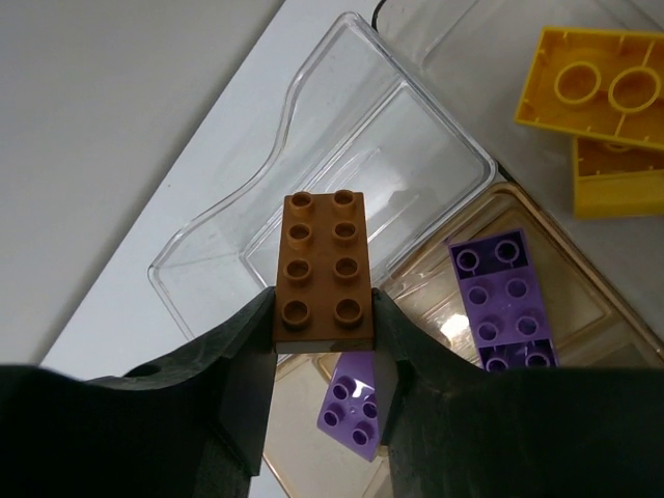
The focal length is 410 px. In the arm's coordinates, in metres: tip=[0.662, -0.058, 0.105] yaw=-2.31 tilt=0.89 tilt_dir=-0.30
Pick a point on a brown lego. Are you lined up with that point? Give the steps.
Brown lego: at (322, 259)
Where the gripper would land if lowered vertically: (325, 298)
Gap right in the picture ≈ 0.000 m
Gap up in the picture ≈ 0.015 m
Picture right, in the arm's axes = (cos(yaw), sin(yaw)) = (cos(-2.31), sin(-2.31)) = (-0.674, -0.739)
Picture up, in the arm's axes = (-sin(yaw), cos(yaw)) = (0.739, -0.674)
Move = gap right * picture right + gap up * picture up = 0.000 * (-0.674, -0.739) + 0.015 * (0.739, -0.674) = (0.011, -0.010) m
Goal = tip + move = (0.662, -0.058) + (0.011, -0.010) = (0.673, -0.068) m
Length of the move = sqrt(0.011^2 + (-0.010)^2) = 0.015 m
Lined up (within 0.02 m)? 0.015 < 0.02, so yes
